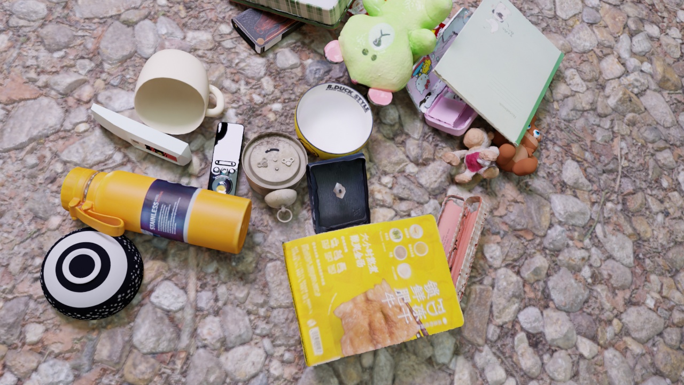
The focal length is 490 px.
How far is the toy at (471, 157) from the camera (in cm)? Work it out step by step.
Edges: (442, 156), (498, 155)
Physical span across the line of sight: about 9.0 cm
Span in the image = sqrt((498 - 442)^2 + (156 - 155)^2) = 56 px
Depth = focal length * physical span / span in the image = 490 * 9.0 / 56 = 78.8 cm
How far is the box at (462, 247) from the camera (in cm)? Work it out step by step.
Edges: (485, 201), (457, 297)
Physical span across the line of sight: about 15.0 cm
Span in the image = sqrt((485 - 457)^2 + (297 - 201)^2) = 100 px
Depth = focal length * physical span / span in the image = 490 * 15.0 / 100 = 73.5 cm
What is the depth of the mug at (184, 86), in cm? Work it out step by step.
Edges: (134, 98), (224, 98)
Physical span across the line of sight: about 12.9 cm
Span in the image = 224 - 134 = 90 px
Depth = focal length * physical span / span in the image = 490 * 12.9 / 90 = 70.2 cm
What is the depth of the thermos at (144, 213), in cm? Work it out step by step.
Edges: (60, 194), (249, 225)
Physical span across the line of sight: about 25.1 cm
Span in the image = sqrt((249 - 60)^2 + (225 - 194)^2) = 192 px
Depth = focal length * physical span / span in the image = 490 * 25.1 / 192 = 64.1 cm
